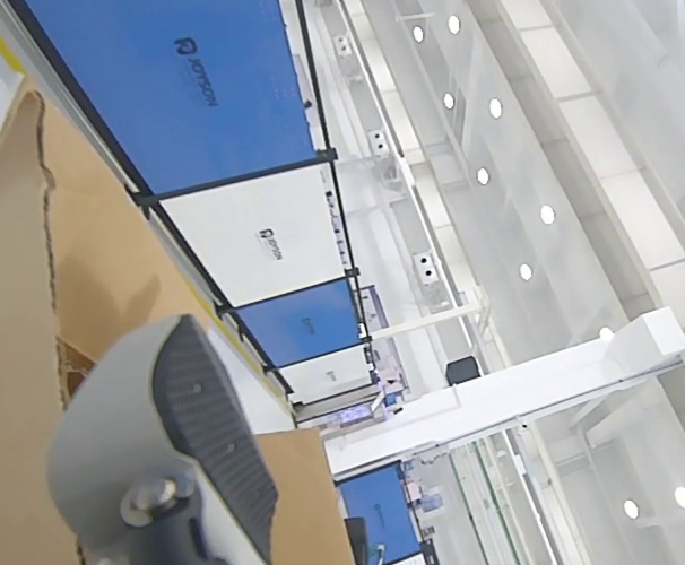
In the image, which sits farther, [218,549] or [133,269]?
[133,269]

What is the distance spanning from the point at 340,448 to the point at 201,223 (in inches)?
136.07

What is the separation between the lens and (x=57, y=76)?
277.5 centimetres

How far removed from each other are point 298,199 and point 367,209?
11.380ft

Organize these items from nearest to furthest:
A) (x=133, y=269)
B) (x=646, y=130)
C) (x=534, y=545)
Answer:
(x=133, y=269), (x=646, y=130), (x=534, y=545)

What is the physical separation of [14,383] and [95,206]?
0.182 metres

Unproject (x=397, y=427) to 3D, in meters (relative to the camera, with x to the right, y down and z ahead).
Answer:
(0.600, 1.634, 6.031)

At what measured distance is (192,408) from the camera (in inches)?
3.88

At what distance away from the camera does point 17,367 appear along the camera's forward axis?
229mm

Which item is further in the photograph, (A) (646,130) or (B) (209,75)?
(A) (646,130)

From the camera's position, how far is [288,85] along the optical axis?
2.892m

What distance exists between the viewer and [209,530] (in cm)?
8.1

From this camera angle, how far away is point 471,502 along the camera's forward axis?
693.9cm

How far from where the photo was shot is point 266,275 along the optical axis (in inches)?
167.42

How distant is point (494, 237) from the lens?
736.2 centimetres

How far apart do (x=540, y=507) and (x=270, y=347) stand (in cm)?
422.7

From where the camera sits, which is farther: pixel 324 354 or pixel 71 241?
pixel 324 354

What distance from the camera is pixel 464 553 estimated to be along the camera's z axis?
6777 millimetres

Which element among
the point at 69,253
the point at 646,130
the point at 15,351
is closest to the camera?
the point at 15,351

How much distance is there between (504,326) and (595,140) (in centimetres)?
281.7

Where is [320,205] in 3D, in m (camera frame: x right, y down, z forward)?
(-0.130, -0.500, 3.685)

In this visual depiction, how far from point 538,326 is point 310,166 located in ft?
15.316

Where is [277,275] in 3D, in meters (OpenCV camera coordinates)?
(-0.469, -0.051, 4.278)
